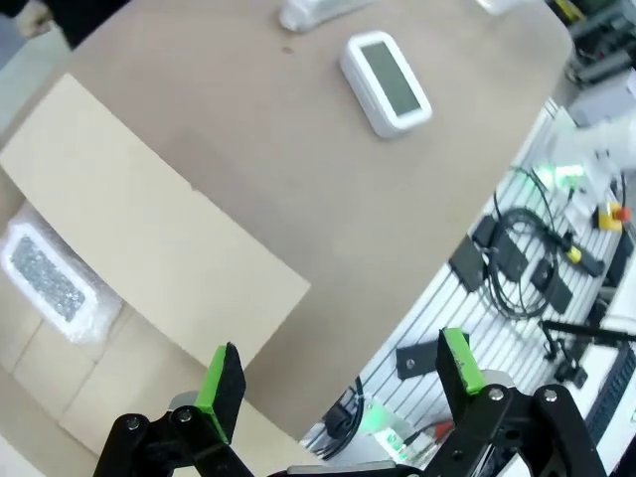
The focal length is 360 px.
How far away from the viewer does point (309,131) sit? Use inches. It's 15.4 inches away.
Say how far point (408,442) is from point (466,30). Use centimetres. Close to 67.6 centimetres.
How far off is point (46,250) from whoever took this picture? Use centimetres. Maybe 30.7 centimetres.
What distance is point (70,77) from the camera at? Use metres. Its depth is about 0.253 metres.
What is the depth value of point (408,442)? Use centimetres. That's 53.3 centimetres.
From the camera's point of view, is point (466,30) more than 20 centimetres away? Yes
